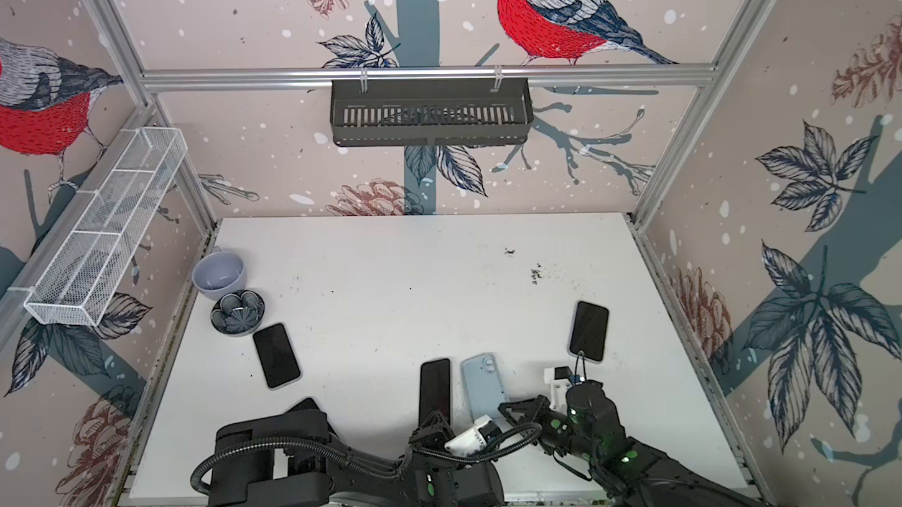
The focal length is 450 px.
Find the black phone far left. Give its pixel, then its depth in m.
(280, 366), 0.958 m
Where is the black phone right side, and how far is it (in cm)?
(593, 324), 103.5 cm
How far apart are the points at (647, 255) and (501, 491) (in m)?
0.85
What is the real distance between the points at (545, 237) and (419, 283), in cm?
38.2
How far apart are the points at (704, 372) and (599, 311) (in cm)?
25.5
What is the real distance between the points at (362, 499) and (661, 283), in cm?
99.0
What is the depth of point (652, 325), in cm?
103.3
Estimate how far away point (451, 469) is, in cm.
65.1
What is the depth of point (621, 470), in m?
0.63
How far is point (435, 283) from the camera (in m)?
1.11
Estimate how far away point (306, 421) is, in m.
0.48
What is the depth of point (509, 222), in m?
1.23
